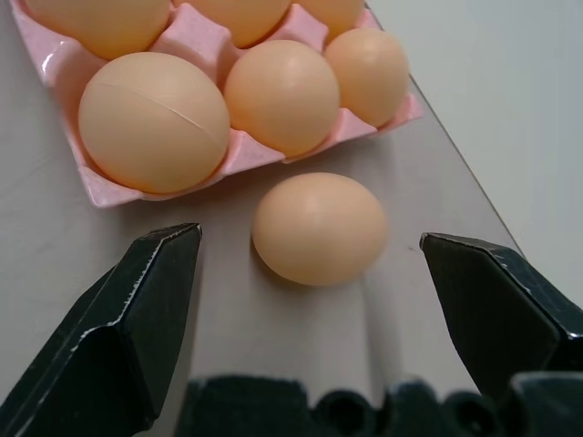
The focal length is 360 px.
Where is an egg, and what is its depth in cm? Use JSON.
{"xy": [319, 228], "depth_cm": 10.4}
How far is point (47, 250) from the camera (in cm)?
10.1
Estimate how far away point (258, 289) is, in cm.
12.2
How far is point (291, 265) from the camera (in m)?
0.107
